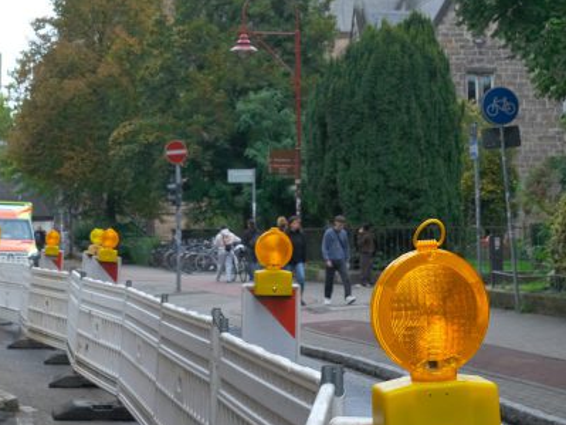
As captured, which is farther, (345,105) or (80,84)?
(80,84)

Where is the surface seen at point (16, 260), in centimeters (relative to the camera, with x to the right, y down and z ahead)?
(-417, 75, 2100)

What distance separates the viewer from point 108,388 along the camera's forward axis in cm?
1147

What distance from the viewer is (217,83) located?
52.9 metres

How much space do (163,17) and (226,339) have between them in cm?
5205

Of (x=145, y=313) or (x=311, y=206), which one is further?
(x=311, y=206)

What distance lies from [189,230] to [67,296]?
42.2 meters

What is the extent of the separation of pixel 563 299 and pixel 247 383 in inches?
560

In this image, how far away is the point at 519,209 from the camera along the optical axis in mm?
35205

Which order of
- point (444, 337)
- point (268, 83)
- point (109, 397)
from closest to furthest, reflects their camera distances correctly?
point (444, 337)
point (109, 397)
point (268, 83)

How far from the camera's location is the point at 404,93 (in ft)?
129

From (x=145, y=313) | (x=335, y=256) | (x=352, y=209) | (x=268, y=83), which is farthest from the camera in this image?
(x=268, y=83)

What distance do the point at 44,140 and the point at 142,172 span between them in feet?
19.0

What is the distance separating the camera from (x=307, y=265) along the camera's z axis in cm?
3815

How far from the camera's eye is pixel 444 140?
40.0m

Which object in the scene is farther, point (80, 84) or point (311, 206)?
point (80, 84)

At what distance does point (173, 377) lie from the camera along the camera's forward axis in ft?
26.1

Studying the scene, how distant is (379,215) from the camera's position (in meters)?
38.6

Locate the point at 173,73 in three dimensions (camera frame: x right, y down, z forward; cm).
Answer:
(-437, -556, 5341)

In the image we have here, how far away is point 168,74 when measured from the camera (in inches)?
2102

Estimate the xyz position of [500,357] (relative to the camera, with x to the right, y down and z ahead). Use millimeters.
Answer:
(2307, 1534, 14478)

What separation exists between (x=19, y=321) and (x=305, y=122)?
78.4 feet

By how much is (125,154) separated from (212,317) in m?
46.6
